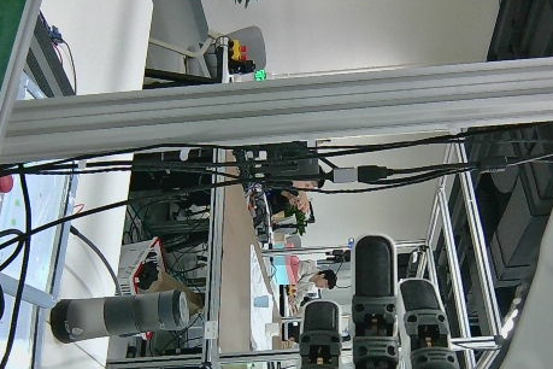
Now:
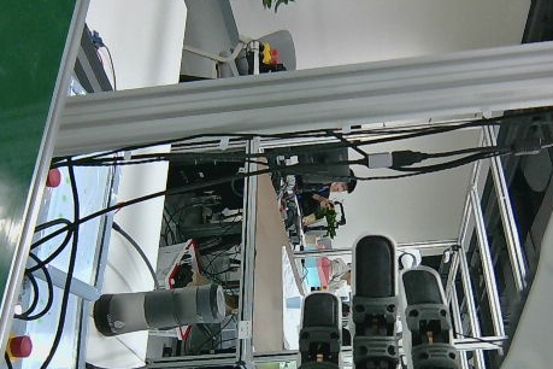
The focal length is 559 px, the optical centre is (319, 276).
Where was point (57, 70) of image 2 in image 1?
[2, 76]
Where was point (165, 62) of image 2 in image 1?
[129, 62]
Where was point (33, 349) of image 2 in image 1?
out of view
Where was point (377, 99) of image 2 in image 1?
[343, 112]
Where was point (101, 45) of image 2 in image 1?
[61, 41]
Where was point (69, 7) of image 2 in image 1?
[17, 10]
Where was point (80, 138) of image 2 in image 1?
[31, 145]
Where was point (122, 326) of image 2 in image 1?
[80, 332]
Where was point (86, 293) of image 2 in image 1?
[41, 301]
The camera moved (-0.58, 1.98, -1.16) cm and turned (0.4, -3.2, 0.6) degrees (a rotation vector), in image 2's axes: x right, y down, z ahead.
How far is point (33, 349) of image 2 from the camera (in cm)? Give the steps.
Match in image 1: out of view, so can't triangulate
Estimated depth ≈ 77.0 cm
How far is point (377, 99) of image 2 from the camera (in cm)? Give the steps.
Match in image 1: (343, 112)
Lens distortion: small
Corrected for the turn = (343, 112) rotated by (-0.4, 3.2, -0.6) degrees = (373, 115)
Shift in y = 115 − 99 = 16 px
Pixels from centre = 115 − 276 = -161 px
Depth = (focal length × move down − pixels from centre × move ahead) / shift = (559 × 1.98 − (-161) × (-1.16)) / 16 = (1106.82 − 186.76) / 16 = 920.06 / 16 = 57.5 cm
